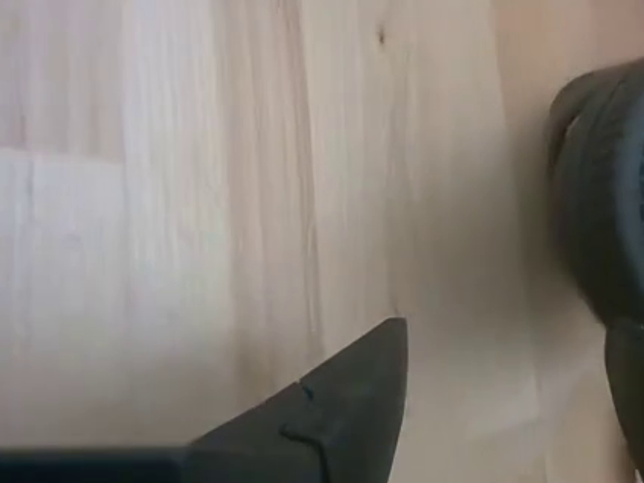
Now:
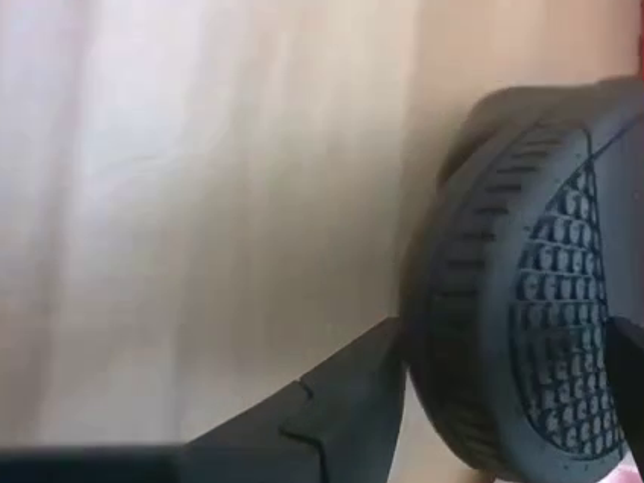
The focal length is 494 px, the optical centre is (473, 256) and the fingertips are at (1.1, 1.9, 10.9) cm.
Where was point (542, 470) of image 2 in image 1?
out of view
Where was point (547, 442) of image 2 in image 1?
out of view
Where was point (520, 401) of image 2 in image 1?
out of view
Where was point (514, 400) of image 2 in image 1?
out of view
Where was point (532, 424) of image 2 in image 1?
out of view
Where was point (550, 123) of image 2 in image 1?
[631, 79]
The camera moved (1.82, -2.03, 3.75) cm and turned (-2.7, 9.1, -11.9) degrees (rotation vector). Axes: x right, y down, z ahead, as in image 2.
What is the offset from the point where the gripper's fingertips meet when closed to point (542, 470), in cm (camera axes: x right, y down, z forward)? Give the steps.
In image 1: out of view, so can't triangulate
Estimated depth ≈ 11.0 cm
Right of the camera = (x - centre x) × depth / focal length = (542 - 473) × 11.0 / 494 = 1.5 cm
Down from the camera = (y - centre y) × depth / focal length = (470 - 256) × 11.0 / 494 = 4.8 cm
Offset = (right, down, depth) - fingertips = (1.5, 4.8, 11.0) - (1.1, 1.9, 10.9) = (0.4, 2.9, 0.1) cm
Would the fingertips close on that exact spot? no
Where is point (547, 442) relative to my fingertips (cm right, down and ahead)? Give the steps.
In image 1: out of view, so can't triangulate
Estimated depth ≈ 10.8 cm
Right of the camera = (x - centre x) × depth / focal length = (547 - 473) × 10.8 / 494 = 1.6 cm
Down from the camera = (y - centre y) × depth / focal length = (442 - 256) × 10.8 / 494 = 4.1 cm
Offset = (right, down, depth) - fingertips = (1.6, 4.1, 10.8) - (1.1, 1.9, 10.9) = (0.5, 2.2, -0.1) cm
Would the fingertips close on that exact spot? no
